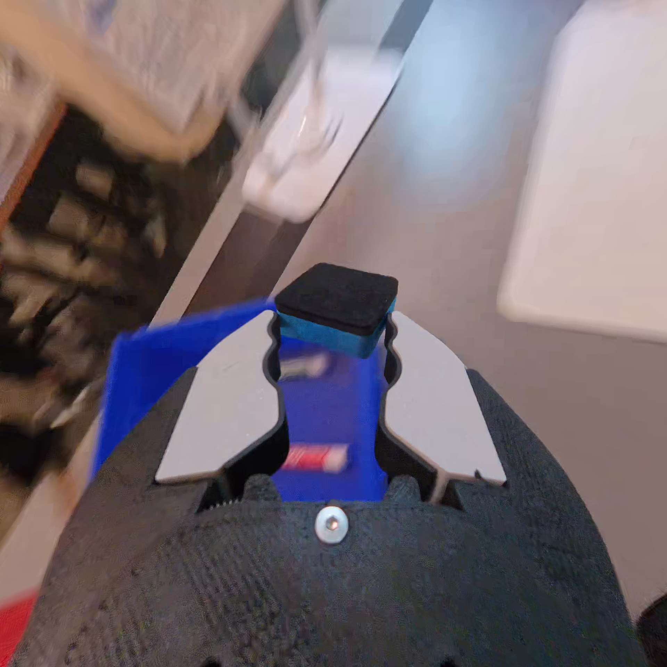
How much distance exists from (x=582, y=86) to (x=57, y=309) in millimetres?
2765

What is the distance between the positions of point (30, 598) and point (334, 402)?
50.3 cm

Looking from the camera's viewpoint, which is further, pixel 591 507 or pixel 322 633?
pixel 591 507

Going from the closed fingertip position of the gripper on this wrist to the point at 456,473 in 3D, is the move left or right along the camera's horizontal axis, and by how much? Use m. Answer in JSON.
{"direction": "right", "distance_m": 0.028}

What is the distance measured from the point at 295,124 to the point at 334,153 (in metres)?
0.094

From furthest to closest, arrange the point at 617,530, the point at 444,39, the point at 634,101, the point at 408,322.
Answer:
1. the point at 444,39
2. the point at 634,101
3. the point at 617,530
4. the point at 408,322

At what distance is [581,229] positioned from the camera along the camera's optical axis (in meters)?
0.244

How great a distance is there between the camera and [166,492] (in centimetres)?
5.8

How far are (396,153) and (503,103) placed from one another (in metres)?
0.115

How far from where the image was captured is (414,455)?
66mm

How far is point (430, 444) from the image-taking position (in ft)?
0.225

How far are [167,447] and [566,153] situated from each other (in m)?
0.376

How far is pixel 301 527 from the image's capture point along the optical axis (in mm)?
49

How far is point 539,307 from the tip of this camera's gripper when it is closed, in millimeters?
208

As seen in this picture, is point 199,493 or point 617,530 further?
point 617,530

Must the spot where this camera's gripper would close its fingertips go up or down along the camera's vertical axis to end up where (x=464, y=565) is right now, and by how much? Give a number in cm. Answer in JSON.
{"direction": "down", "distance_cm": 4.6}

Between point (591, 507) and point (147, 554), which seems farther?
point (591, 507)

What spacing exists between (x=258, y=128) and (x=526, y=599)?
584mm

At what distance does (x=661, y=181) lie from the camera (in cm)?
22.7

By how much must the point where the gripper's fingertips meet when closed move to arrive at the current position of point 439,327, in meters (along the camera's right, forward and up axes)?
(0.106, 0.135, -0.003)

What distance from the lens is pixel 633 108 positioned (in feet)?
0.803

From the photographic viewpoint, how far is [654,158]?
23.2 centimetres

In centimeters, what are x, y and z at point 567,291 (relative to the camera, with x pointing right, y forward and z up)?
(20.1, 24.0, 3.6)

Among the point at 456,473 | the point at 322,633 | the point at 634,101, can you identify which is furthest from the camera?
the point at 634,101

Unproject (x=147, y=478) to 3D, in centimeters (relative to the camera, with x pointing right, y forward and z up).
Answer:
(-4.0, 6.0, -3.1)

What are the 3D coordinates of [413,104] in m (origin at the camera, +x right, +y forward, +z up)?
(0.099, 0.344, 0.281)

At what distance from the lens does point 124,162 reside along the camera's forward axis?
5.172 feet
